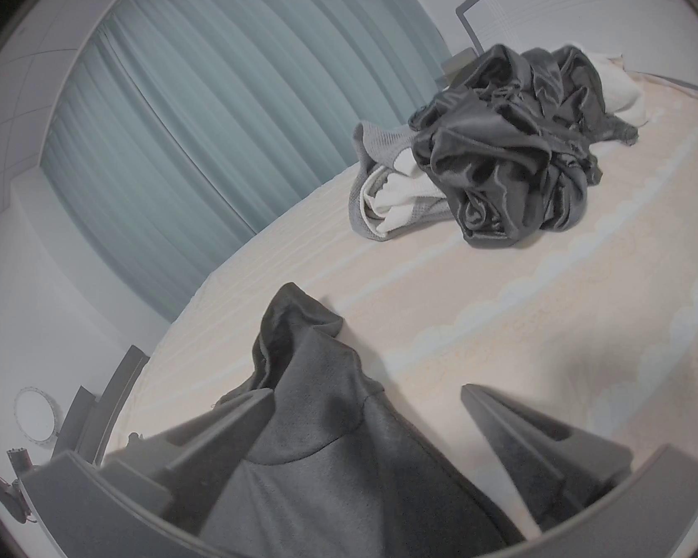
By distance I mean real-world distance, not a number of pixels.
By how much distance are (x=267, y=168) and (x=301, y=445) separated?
1.467 metres

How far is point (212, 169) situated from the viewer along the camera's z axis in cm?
120.3

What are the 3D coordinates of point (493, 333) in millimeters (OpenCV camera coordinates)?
(74, 28, 95)

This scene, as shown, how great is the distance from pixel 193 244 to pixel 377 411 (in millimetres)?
1918

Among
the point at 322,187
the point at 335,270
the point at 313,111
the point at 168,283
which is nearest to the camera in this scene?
the point at 335,270

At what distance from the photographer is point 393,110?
1.072 meters

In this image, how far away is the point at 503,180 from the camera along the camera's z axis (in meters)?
0.101

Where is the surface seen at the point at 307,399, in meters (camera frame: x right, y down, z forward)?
(-0.024, 0.067, 0.109)

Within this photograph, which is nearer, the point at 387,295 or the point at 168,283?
the point at 387,295

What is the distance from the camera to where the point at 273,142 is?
1.148 m

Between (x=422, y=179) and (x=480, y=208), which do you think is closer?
(x=480, y=208)

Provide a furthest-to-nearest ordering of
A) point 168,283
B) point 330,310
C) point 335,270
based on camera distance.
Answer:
point 168,283, point 335,270, point 330,310

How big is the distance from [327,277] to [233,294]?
34.3 cm

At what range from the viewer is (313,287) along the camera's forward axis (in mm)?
250

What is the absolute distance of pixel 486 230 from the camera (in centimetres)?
13.1

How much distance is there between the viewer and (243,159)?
118.9cm

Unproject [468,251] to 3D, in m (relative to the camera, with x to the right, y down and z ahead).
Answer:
(0.089, -0.021, 0.147)

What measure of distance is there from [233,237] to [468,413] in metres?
1.721

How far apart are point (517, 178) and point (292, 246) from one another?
0.411 m

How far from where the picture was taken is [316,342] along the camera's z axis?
126 millimetres

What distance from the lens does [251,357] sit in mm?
223

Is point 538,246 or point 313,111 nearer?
point 538,246

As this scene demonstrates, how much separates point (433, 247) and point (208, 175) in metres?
1.603
